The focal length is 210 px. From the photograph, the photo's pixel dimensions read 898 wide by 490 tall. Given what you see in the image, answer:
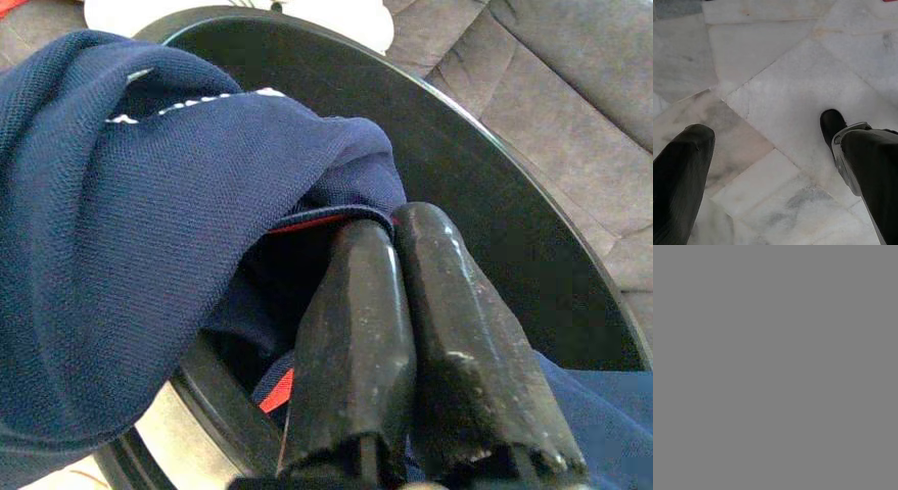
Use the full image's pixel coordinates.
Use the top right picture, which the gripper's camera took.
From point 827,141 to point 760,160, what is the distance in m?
0.22

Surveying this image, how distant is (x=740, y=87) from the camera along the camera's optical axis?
25.59 inches

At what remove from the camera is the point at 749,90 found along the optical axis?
64.7 cm

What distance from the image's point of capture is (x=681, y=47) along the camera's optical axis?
26.16 inches

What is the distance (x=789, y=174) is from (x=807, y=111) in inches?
8.15

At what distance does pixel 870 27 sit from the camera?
0.58 meters

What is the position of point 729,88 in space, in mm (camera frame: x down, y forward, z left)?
(-108, 656, 146)

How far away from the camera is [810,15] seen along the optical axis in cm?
59.6

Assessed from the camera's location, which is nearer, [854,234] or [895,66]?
[895,66]

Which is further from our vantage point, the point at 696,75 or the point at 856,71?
the point at 696,75

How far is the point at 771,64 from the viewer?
0.63 metres

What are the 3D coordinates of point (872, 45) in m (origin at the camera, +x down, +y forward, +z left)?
(-0.217, 0.586, -0.272)

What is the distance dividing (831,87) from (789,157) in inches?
9.75

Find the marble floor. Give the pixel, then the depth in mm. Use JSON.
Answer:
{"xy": [770, 76], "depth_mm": 633}

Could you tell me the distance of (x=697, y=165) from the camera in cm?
7.5

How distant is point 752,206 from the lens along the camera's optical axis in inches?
27.49

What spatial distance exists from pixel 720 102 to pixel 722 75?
0.09 m
